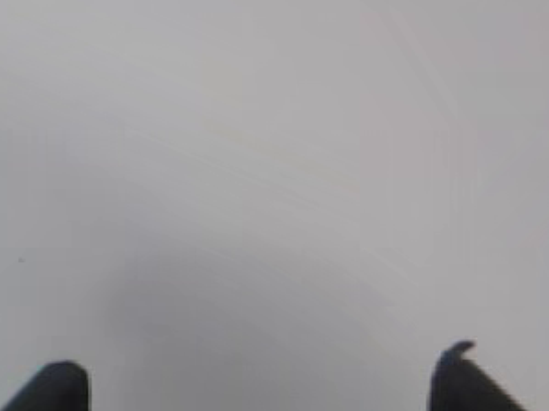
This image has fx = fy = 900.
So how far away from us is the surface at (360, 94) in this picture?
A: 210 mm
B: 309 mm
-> B
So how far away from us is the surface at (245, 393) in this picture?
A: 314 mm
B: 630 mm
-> A
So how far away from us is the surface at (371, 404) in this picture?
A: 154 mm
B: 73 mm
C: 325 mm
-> C
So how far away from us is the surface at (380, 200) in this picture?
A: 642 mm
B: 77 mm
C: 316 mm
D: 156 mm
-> C
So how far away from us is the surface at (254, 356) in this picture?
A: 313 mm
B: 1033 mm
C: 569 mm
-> A
